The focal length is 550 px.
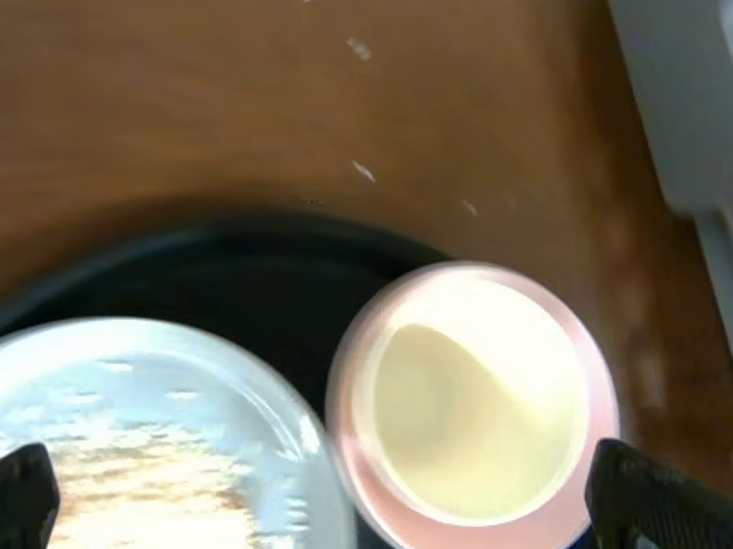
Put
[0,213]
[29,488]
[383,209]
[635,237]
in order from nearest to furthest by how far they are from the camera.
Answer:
[29,488], [0,213], [383,209], [635,237]

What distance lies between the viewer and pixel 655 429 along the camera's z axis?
32.9 cm

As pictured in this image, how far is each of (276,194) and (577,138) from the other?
0.19m

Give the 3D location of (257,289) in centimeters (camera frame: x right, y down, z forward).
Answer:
(-5.1, 0.7, 25.3)

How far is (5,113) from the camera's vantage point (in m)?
0.23

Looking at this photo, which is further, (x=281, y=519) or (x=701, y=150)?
(x=701, y=150)

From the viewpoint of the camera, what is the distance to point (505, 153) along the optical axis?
0.32m

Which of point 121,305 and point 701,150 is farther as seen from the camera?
point 701,150

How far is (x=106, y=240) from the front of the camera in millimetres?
235

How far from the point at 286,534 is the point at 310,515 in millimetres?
13

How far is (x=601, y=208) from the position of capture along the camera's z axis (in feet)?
1.12

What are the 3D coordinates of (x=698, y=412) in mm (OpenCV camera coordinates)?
(197, 82, 341)

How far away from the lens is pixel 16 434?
20.4 cm

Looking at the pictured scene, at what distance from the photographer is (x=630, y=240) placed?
13.60 inches

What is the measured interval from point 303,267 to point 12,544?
0.628ft

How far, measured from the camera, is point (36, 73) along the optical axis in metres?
0.24

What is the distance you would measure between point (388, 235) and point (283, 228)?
54 millimetres

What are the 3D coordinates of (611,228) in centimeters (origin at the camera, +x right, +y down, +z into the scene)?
(14.6, -2.8, 34.2)

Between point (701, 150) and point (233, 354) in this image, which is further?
point (701, 150)

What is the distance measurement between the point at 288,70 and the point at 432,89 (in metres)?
0.08

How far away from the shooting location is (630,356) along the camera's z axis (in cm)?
33.1

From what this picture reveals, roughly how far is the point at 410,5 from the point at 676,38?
0.530 feet

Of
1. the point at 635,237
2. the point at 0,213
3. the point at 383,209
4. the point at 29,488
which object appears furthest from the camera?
the point at 635,237
